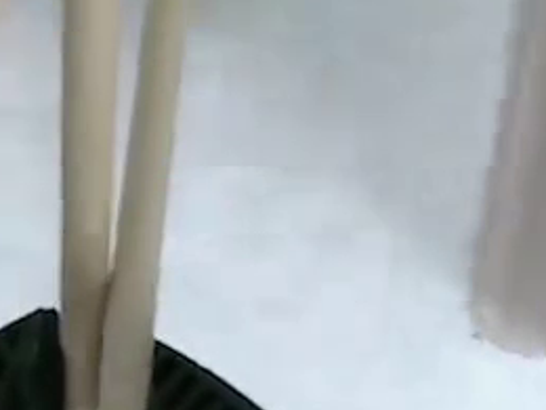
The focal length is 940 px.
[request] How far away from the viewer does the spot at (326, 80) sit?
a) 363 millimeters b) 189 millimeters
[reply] b
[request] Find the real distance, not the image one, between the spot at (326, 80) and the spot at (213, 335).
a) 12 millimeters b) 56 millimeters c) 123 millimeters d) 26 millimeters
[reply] b
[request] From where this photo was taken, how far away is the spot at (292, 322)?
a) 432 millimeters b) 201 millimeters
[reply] b
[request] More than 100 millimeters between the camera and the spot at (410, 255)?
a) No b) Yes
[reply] b
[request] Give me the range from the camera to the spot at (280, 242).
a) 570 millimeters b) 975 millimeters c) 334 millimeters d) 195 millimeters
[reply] d
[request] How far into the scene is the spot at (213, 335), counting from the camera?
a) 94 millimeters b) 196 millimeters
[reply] b
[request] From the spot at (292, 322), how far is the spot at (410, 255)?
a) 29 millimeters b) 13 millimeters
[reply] a
